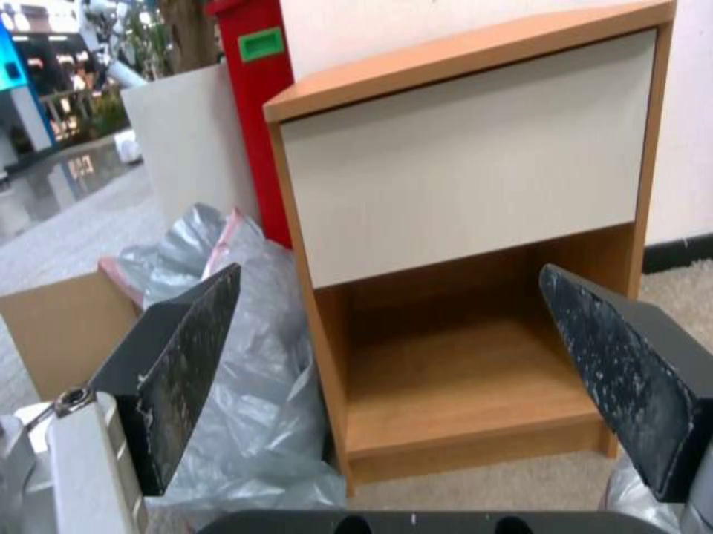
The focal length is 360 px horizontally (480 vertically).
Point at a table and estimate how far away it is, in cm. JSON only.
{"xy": [386, 297], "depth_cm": 77.5}
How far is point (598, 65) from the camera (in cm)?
33.5
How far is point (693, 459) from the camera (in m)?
0.070
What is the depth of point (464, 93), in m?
0.347
